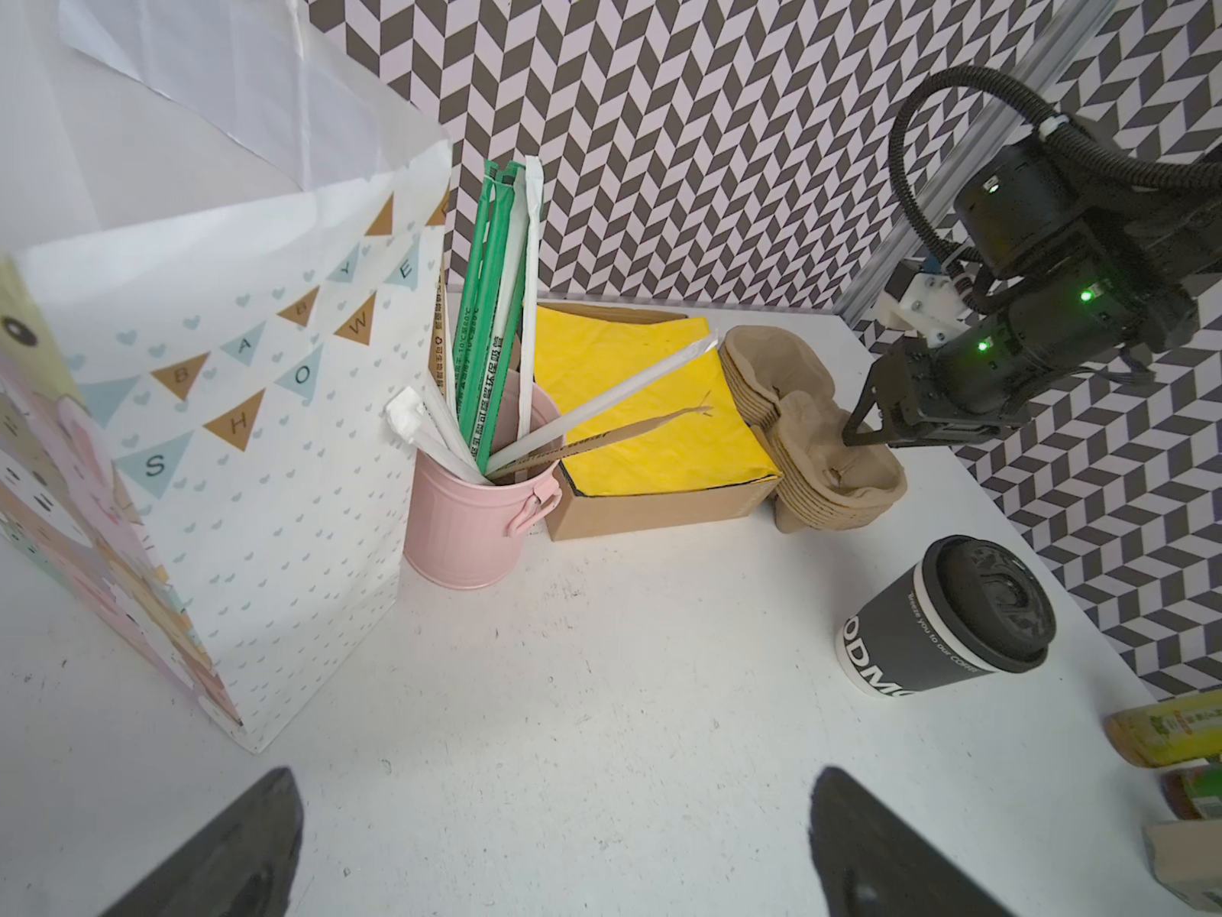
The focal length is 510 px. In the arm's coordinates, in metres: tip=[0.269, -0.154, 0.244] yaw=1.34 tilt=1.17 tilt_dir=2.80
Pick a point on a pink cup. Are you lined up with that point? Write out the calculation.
Pink cup: at (470, 523)
Spot straight below the gripper: (425, 900)
Offset right in the picture ≈ -0.002 m
Offset up in the picture ≈ 0.169 m
Picture right, in the arm's axes = (cos(yaw), sin(yaw)) = (cos(1.34), sin(1.34)) = (0.229, 0.973)
Picture up, in the arm's axes = (-sin(yaw), cos(yaw)) = (-0.973, 0.229)
Move = offset right * picture right + offset up * picture up = -0.002 * (0.229, 0.973) + 0.169 * (-0.973, 0.229) = (-0.165, 0.037) m
Goal = tip + move = (0.269, -0.154) + (-0.165, 0.037) = (0.104, -0.117) m
Distance to move = sqrt((-0.165)^2 + 0.037^2) = 0.169 m
Lined up (within 0.02 m)? 0.169 >= 0.02, so no
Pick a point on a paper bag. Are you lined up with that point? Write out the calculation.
Paper bag: at (119, 284)
Spot straight below the gripper: (425, 900)
Offset right in the picture ≈ -0.086 m
Offset up in the picture ≈ 0.064 m
Picture right, in the arm's axes = (cos(yaw), sin(yaw)) = (cos(1.34), sin(1.34)) = (0.229, 0.973)
Picture up, in the arm's axes = (-sin(yaw), cos(yaw)) = (-0.973, 0.229)
Move = offset right * picture right + offset up * picture up = -0.086 * (0.229, 0.973) + 0.064 * (-0.973, 0.229) = (-0.082, -0.069) m
Goal = tip + move = (0.269, -0.154) + (-0.082, -0.069) = (0.187, -0.223) m
Distance to move = sqrt((-0.082)^2 + (-0.069)^2) = 0.107 m
Lined up (within 0.02 m)? 0.107 >= 0.02, so no
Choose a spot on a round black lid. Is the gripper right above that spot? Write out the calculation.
Round black lid: at (995, 597)
Spot straight below the gripper: (425, 900)
Offset right in the picture ≈ 0.332 m
Offset up in the picture ≈ 0.147 m
Picture right, in the arm's axes = (cos(yaw), sin(yaw)) = (cos(1.34), sin(1.34)) = (0.229, 0.973)
Picture up, in the arm's axes = (-sin(yaw), cos(yaw)) = (-0.973, 0.229)
Move = offset right * picture right + offset up * picture up = 0.332 * (0.229, 0.973) + 0.147 * (-0.973, 0.229) = (-0.067, 0.357) m
Goal = tip + move = (0.269, -0.154) + (-0.067, 0.357) = (0.202, 0.203) m
Distance to move = sqrt((-0.067)^2 + 0.357^2) = 0.363 m
Lined up (within 0.02 m)? 0.363 >= 0.02, so no
